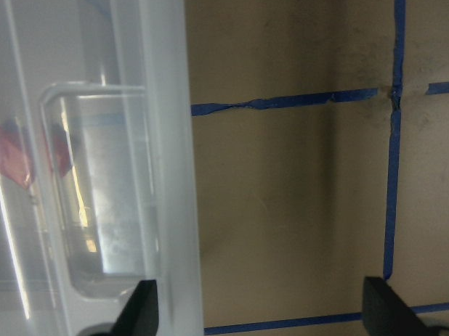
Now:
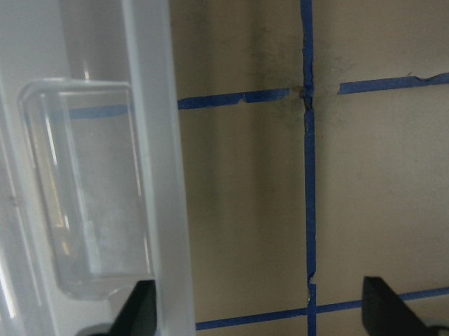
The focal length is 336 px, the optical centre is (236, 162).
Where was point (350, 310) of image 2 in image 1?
[424, 314]
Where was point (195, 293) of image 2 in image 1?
[271, 291]
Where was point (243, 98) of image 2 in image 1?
[331, 97]
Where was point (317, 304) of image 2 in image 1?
hidden
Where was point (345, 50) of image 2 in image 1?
[436, 50]
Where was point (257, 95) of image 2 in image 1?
[345, 95]
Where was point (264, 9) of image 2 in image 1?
[358, 10]
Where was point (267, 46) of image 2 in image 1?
[358, 46]
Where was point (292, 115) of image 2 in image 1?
[379, 115]
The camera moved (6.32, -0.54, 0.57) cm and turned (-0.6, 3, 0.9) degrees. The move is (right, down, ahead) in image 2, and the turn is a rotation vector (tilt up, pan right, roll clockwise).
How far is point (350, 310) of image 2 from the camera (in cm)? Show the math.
Same point in image 1: (424, 314)
Lens distortion: small
Corrected for the turn = (424, 314) rotated by (0.6, -3, -0.9) degrees = (403, 303)
Disparity in x = 403 - 350 = 53 px
Pixels from centre = 403 - 236 = 167 px
Depth = (focal length · move right - pixels from centre · move ahead) / disparity = (336 · 6.32 - 167 · 0.57) / 53 = (2123.52 - 95.19) / 53 = 2028.33 / 53 = 38.3 cm
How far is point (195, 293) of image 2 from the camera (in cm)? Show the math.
Same point in image 1: (271, 291)
Lens distortion: small
Corrected for the turn = (271, 291) rotated by (0.6, -3, -0.9) degrees = (255, 286)
Disparity in x = 255 - 195 = 60 px
Pixels from centre = 255 - 236 = 19 px
Depth = (focal length · move right - pixels from centre · move ahead) / disparity = (336 · 6.32 - 19 · 0.57) / 60 = (2123.52 - 10.83) / 60 = 2112.69 / 60 = 35.2 cm
